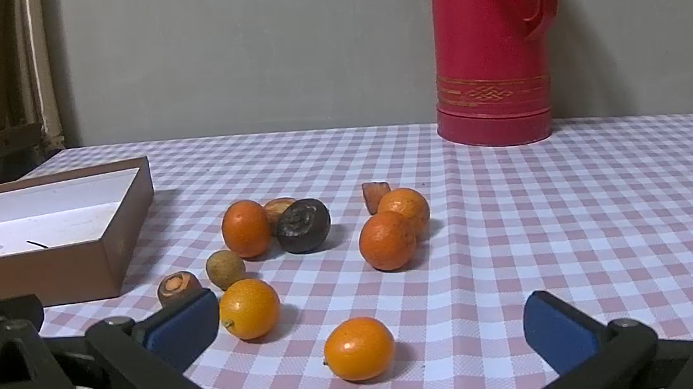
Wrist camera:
[request] Can you tell me if the small brownish fruit at (225, 269) is right or left of the tall red thermos in this shot?
[reply] left
[request] Quick one: is the tall red thermos farther from the lens than the dark round fruit at (304, 226), or closer?
[reply] farther
[request] Would a person carrying the tall red thermos over to the dark round fruit at (304, 226) have to move it toward the right or the left side of the photo?
[reply] left
[request] does moving the small brownish fruit at (225, 269) to the tall red thermos mean bringing it closer to the camera or farther from the camera?
[reply] farther
[request] Is the dark round fruit at (304, 226) narrow enough to fit between gripper fingers that open to 6.9 cm?
[reply] yes
[request] Regarding the picture, is the tall red thermos down or up from the dark round fruit at (304, 226)?
[reply] up
